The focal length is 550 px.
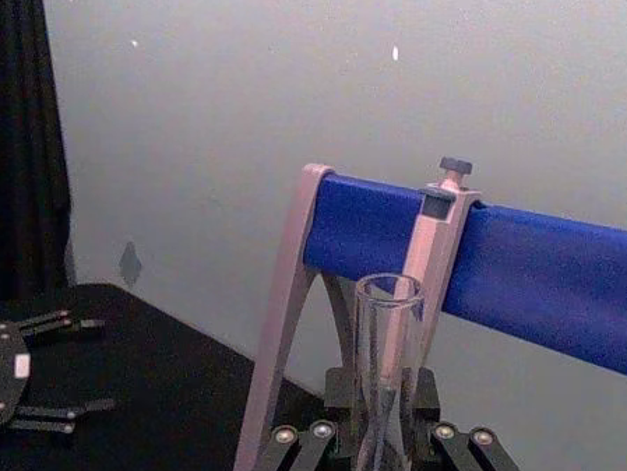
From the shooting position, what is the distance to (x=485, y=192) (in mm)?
432

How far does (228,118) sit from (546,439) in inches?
18.40

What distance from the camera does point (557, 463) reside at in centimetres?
43.0

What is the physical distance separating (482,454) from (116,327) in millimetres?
709

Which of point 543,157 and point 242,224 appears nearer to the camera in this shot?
point 543,157

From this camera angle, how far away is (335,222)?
1.292 feet

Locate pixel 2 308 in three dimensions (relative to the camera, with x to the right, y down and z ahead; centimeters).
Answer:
(-44.6, 10.3, 82.6)

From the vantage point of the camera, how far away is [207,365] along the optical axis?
2.212 feet

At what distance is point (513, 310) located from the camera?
0.297 meters

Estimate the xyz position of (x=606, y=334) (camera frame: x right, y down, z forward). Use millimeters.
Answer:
(144, 49, 262)

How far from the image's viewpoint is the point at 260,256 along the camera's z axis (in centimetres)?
65.3

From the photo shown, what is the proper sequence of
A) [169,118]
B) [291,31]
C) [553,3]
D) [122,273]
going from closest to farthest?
[553,3]
[291,31]
[169,118]
[122,273]

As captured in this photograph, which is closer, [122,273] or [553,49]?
[553,49]

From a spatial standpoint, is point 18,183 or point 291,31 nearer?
point 291,31

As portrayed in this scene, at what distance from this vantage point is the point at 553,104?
1.243 ft

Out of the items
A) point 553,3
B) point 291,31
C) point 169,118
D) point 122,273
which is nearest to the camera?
point 553,3

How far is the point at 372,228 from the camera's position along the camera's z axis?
0.370 meters

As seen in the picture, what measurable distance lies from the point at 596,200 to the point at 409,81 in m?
0.182

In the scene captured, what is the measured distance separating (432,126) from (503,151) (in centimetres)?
6.8

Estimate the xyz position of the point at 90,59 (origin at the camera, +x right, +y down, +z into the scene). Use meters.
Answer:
(-0.341, -0.270, 0.853)

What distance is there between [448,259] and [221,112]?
1.381 feet

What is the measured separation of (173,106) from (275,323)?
0.413 metres

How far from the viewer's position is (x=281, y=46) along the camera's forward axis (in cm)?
56.3
